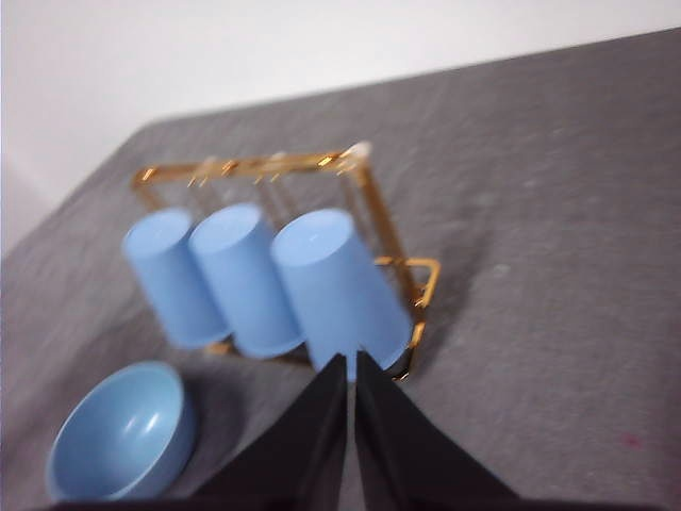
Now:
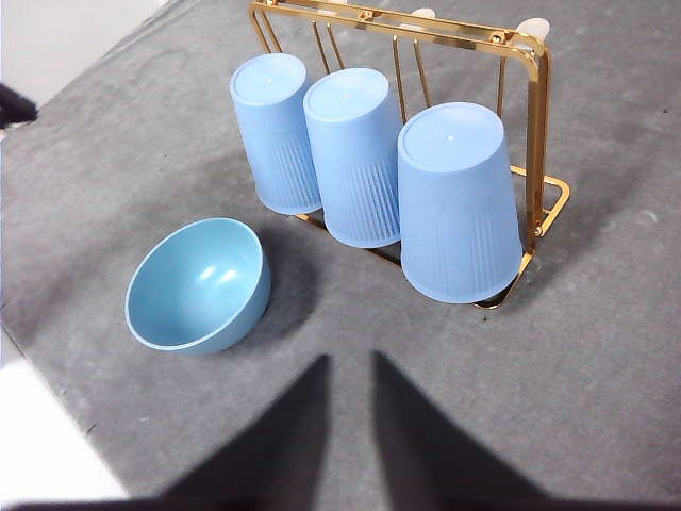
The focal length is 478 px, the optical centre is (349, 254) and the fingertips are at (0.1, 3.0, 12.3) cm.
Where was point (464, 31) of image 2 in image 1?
[308, 160]
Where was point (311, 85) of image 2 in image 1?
[194, 228]
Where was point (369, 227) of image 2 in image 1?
[276, 333]
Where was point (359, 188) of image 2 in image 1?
[258, 301]
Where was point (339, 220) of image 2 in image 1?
[249, 332]
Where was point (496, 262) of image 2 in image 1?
[385, 332]
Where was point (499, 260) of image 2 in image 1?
[387, 329]
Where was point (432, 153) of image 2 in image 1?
[301, 251]
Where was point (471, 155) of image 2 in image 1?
[332, 244]
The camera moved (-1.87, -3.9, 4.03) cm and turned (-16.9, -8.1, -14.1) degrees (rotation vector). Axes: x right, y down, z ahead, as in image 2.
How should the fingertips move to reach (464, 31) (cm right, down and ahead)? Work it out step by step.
Same point in image 1: (308, 160)
Lens distortion: small
Without the rotation = (308, 160) rotated by (16.9, 8.1, 14.1) degrees = (420, 1)
Disparity in x = 420 - 464 = -44 px
Pixels from centre = 420 - 349 = 71 px
Depth = (focal length * move right - pixels from centre * move ahead) / disparity = (478 * (-1.87) - 71 * 4.03) / (-44) = (-893.86 - 286.13) / (-44) = -1179.99 / (-44) = 26.8 cm
Right of the camera = (x - centre x) * depth / focal length = (464 - 349) * 26.8 / 478 = 6.4 cm
Down from the camera = (y - centre y) * depth / focal length = (31 - 254) * 26.8 / 478 = -12.5 cm
Offset = (right, down, depth) - fingertips = (6.4, -12.5, 26.8) - (0.1, 3.0, 12.3) = (6.3, -15.5, 14.5) cm
Would the fingertips close on that exact spot? no
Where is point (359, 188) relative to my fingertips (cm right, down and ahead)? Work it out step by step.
Same point in image 1: (258, 301)
Lens distortion: small
Without the rotation = (258, 301) rotated by (16.9, 8.1, 14.1) degrees = (334, 145)
Disparity in y = 145 - 188 = -43 px
Pixels from centre = 145 - 254 = -109 px
Depth = (focal length * move down - pixels from centre * move ahead) / disparity = (478 * (-3.9) - (-109) * 4.03) / (-43) = (-1864.2 - (-439.27)) / (-43) = -1424.93 / (-43) = 33.1 cm
Right of the camera = (x - centre x) * depth / focal length = (359 - 349) * 33.1 / 478 = 0.7 cm
Down from the camera = (y - centre y) * depth / focal length = (188 - 254) * 33.1 / 478 = -4.6 cm
Offset = (right, down, depth) - fingertips = (0.7, -4.6, 33.1) - (0.1, 3.0, 12.3) = (0.6, -7.6, 20.8) cm
Would the fingertips close on that exact spot? no
